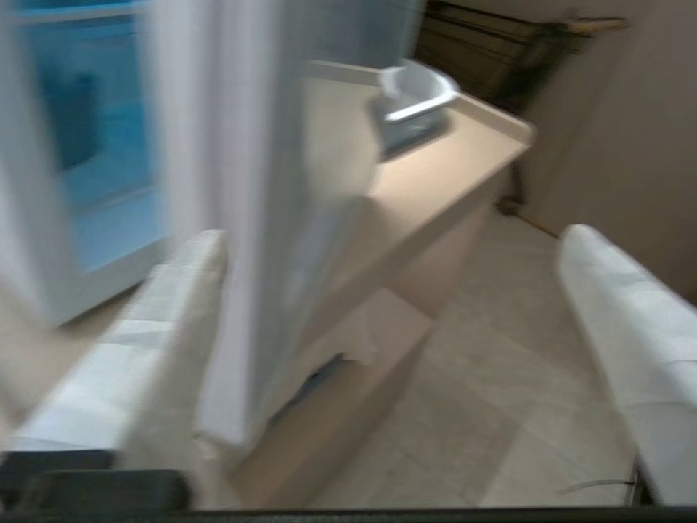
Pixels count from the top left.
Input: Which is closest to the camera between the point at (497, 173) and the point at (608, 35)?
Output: Going with the point at (497, 173).
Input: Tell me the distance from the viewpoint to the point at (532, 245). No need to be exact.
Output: 2.2 meters from the camera.
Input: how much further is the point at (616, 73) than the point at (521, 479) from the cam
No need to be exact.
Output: Approximately 0.3 meters.
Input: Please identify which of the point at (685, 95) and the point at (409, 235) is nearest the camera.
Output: It's the point at (409, 235).
